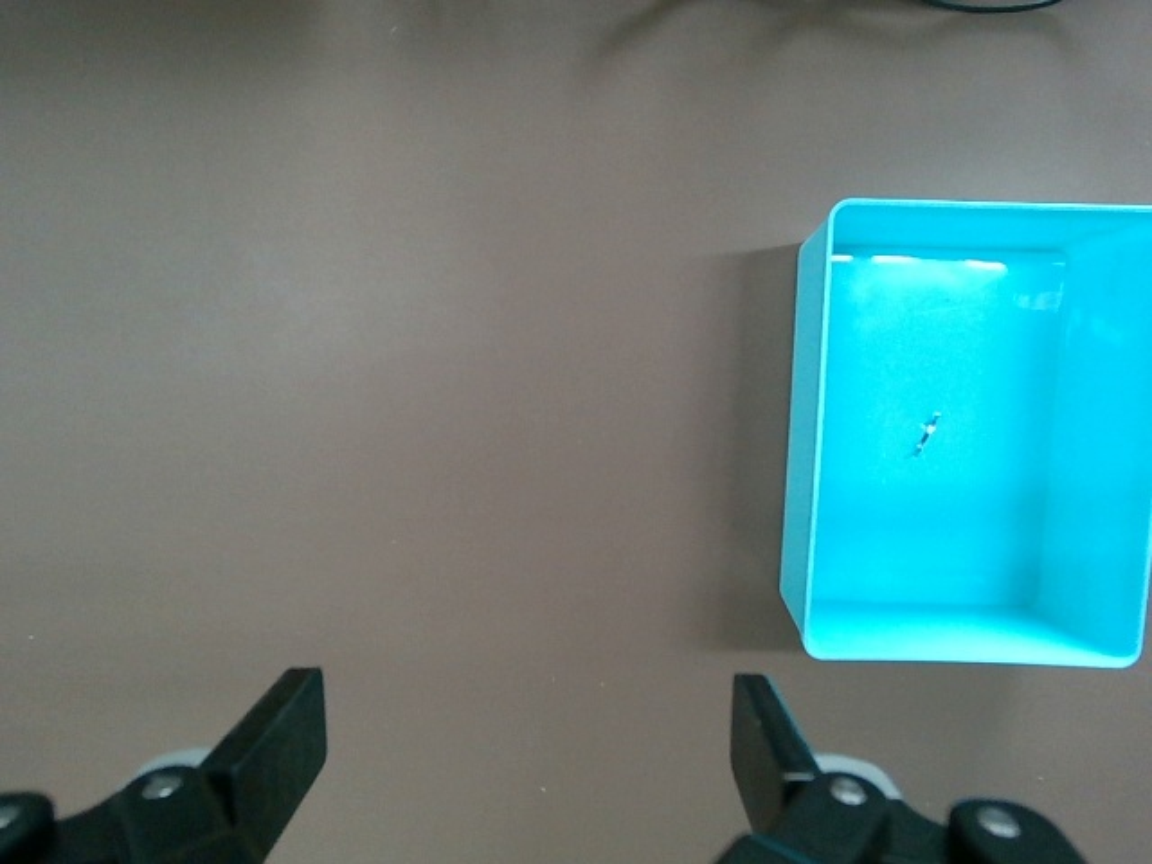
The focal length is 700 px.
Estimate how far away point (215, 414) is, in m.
0.590
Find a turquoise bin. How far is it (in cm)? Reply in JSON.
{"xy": [969, 495], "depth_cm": 58.1}
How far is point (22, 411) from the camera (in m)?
0.592
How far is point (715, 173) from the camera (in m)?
0.566
